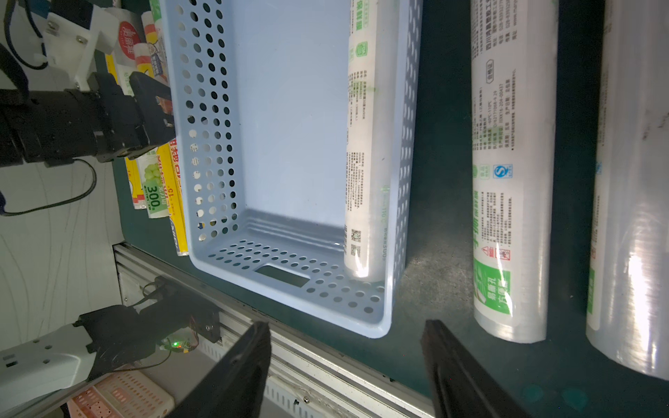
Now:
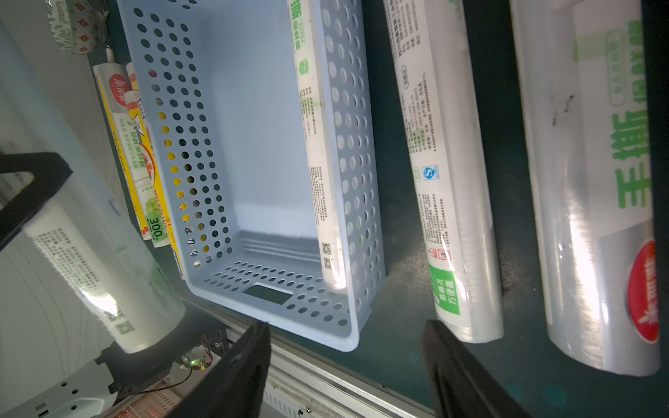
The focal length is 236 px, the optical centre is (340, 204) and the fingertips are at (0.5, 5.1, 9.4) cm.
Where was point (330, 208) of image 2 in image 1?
[367, 195]
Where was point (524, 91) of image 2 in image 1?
[609, 103]
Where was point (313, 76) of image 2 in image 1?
[371, 59]
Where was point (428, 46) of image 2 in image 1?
[524, 43]
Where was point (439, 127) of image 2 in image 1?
[522, 127]
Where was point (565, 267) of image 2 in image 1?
[626, 276]
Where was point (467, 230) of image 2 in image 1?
[530, 232]
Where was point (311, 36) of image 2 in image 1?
[376, 18]
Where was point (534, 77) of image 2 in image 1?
[628, 90]
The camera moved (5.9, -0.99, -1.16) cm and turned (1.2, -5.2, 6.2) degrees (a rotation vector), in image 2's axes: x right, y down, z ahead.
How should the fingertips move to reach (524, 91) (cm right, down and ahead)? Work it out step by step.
Same point in image 1: (609, 103)
Lens distortion: small
Corrected for the turn = (609, 103) rotated by (-1.2, 5.2, -6.2) degrees = (646, 65)
Parallax in x = 646 - 524 = 122 px
Pixels from centre = 646 - 340 = 306 px
Depth = (focal length * move right - pixels from centre * move ahead) / parallax = (236 * 5.9 - 306 * (-1.16)) / 122 = (1392.4 - (-354.96)) / 122 = 1747.36 / 122 = 14.3 cm
Right of the camera: about 11.2 cm
Down from the camera: about -6.4 cm
From the fingertips = (right, down, depth) - fingertips = (11.2, -6.4, 14.3) - (0.5, 5.1, 9.4) = (10.7, -11.5, 4.9) cm
Would the fingertips close on that exact spot? no
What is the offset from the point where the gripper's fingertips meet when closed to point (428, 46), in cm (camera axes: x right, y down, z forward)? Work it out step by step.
Same point in image 1: (524, 43)
Lens distortion: small
Corrected for the turn = (524, 43) rotated by (-1.2, 5.2, -6.2) degrees = (538, 17)
Parallax in x = 538 - 428 = 110 px
Pixels from centre = 538 - 340 = 198 px
Depth = (focal length * move right - pixels from centre * move ahead) / parallax = (236 * 5.9 - 198 * (-1.16)) / 110 = (1392.4 - (-229.68)) / 110 = 1622.08 / 110 = 14.7 cm
Right of the camera: about 5.5 cm
Down from the camera: about -9.2 cm
From the fingertips = (right, down, depth) - fingertips = (5.5, -9.2, 14.7) - (0.5, 5.1, 9.4) = (5.0, -14.3, 5.3) cm
Would the fingertips close on that exact spot? no
